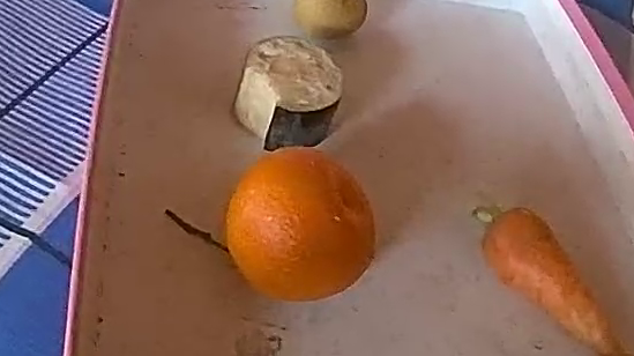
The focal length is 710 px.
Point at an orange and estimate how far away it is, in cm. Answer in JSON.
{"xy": [299, 224], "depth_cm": 17.2}
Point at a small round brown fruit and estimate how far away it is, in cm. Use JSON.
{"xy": [329, 5], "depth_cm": 26.2}
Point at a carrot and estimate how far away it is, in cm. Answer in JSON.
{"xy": [545, 277], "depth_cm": 19.7}
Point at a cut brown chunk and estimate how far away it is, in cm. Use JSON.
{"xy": [288, 93], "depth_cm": 22.0}
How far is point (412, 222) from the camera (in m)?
0.222
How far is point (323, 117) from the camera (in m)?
0.225
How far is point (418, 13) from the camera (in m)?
0.301
